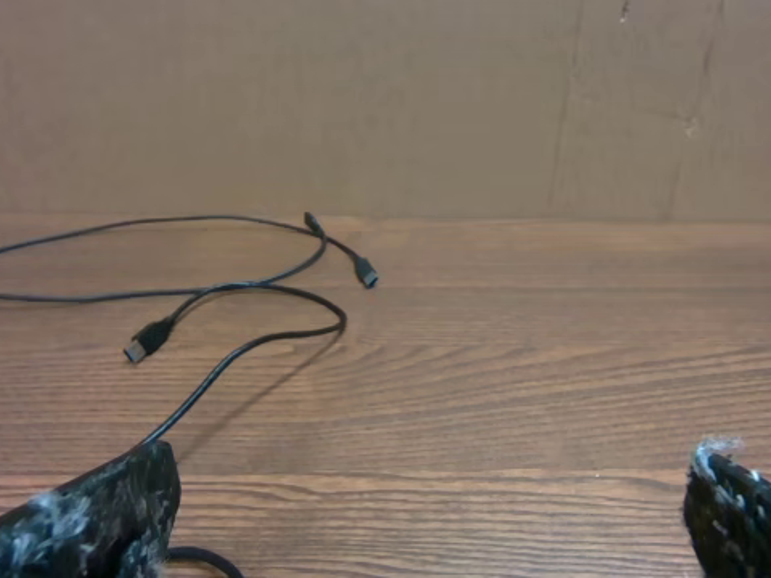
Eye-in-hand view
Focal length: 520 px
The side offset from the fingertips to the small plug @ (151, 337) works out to 22 cm left.
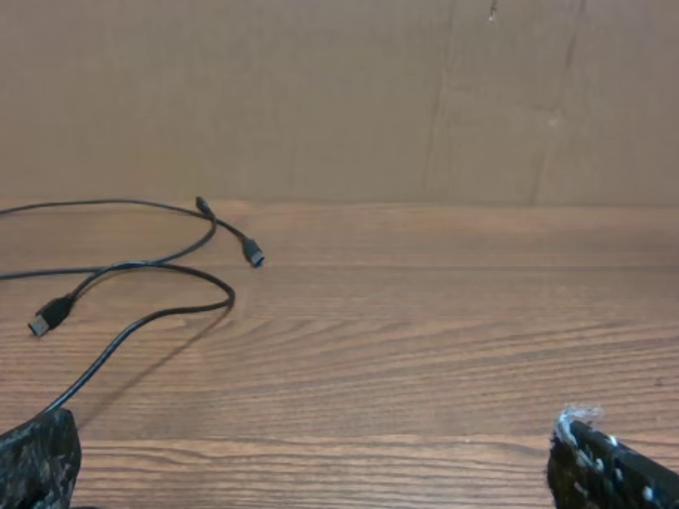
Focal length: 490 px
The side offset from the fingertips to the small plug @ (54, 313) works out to 21 cm left.
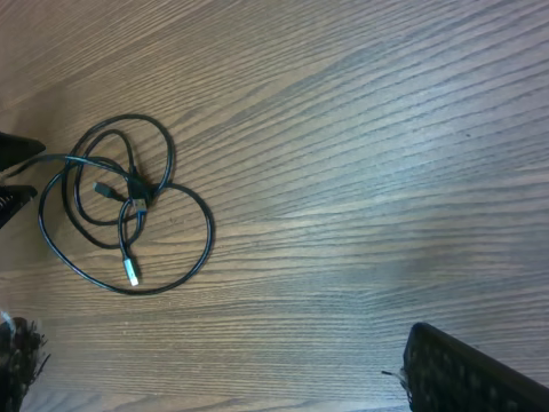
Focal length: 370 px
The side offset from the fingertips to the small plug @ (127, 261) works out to 11 cm left.
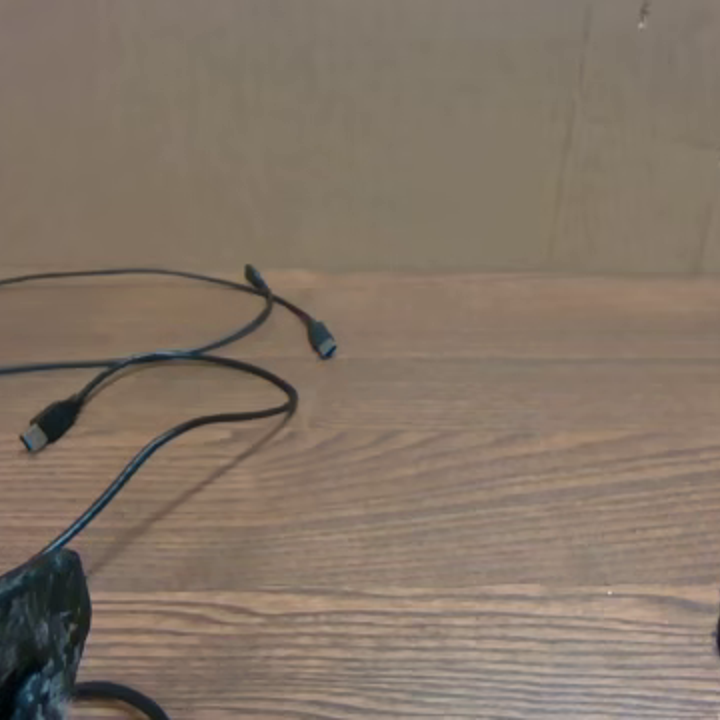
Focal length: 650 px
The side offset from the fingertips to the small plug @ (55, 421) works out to 22 cm left.
